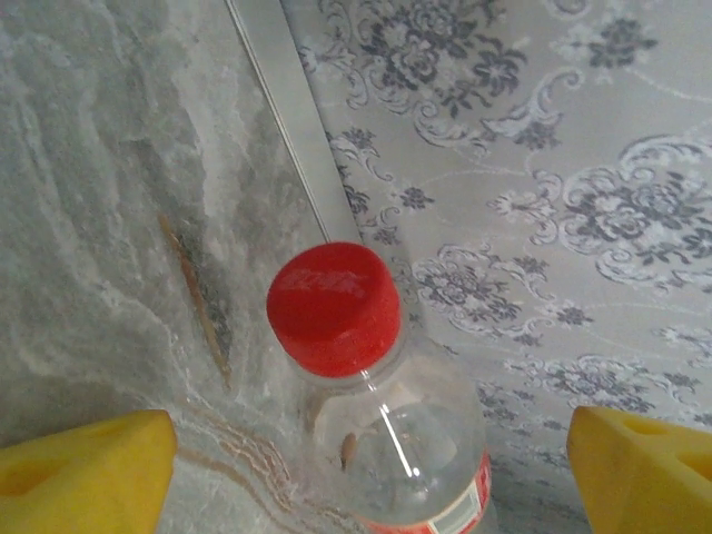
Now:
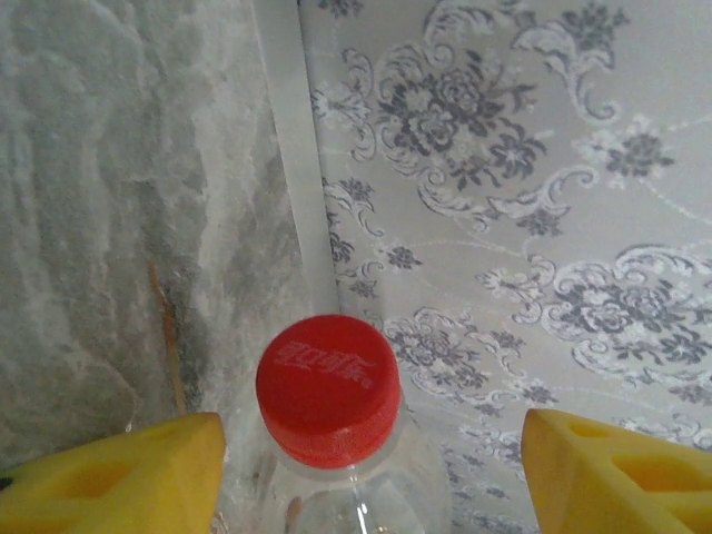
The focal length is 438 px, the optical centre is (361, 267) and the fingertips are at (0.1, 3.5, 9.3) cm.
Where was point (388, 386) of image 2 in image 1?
[381, 294]
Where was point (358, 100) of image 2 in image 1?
[342, 48]
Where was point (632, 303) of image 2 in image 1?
[645, 203]
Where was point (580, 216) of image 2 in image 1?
[574, 121]
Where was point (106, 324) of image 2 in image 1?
[129, 266]
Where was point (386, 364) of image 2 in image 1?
[378, 276]
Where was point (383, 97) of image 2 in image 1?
[363, 39]
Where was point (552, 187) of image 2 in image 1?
[540, 96]
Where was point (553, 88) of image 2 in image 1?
out of view
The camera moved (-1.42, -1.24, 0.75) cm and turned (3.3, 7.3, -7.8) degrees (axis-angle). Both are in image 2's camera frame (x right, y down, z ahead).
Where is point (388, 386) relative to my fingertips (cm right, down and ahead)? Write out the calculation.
Same point in image 1: (381, 294)
Lens distortion: small
With the camera's turn undone = (381, 294) rotated by (-3.3, -7.3, 7.8) degrees = (320, 318)
Parallax in x = 320 - 388 = -68 px
Pixels from centre = 320 - 361 = -41 px
Depth = (focal length · move right - pixels from centre · move ahead) / parallax = (438 · (-1.42) - (-41) · 0.75) / (-68) = (-621.96 - (-30.75)) / (-68) = -591.21 / (-68) = 8.7 cm
Right of the camera = (x - centre x) · depth / focal length = (388 - 361) · 8.7 / 438 = 0.5 cm
Down from the camera = (y - centre y) · depth / focal length = (386 - 267) · 8.7 / 438 = 2.4 cm
Offset = (right, down, depth) - fingertips = (0.5, 2.4, 8.7) - (0.1, 3.5, 9.3) = (0.4, -1.1, -0.6) cm
Would closing now pinch that exact spot? maybe
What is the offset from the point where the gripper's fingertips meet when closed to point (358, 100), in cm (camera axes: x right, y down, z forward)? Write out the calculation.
Same point in image 1: (342, 48)
Lens distortion: small
With the camera's turn undone = (342, 48) rotated by (-3.3, -7.3, 7.8) degrees = (315, 73)
Parallax in x = 315 - 358 = -43 px
Pixels from centre = 315 - 361 = -46 px
Depth = (focal length · move right - pixels from centre · move ahead) / parallax = (438 · (-1.42) - (-46) · 0.75) / (-43) = (-621.96 - (-34.5)) / (-43) = -587.46 / (-43) = 13.7 cm
Right of the camera = (x - centre x) · depth / focal length = (358 - 361) · 13.7 / 438 = -0.1 cm
Down from the camera = (y - centre y) · depth / focal length = (100 - 267) · 13.7 / 438 = -5.2 cm
Offset = (right, down, depth) - fingertips = (-0.1, -5.2, 13.7) - (0.1, 3.5, 9.3) = (-0.2, -8.7, 4.4) cm
Would closing now pinch that exact spot? no
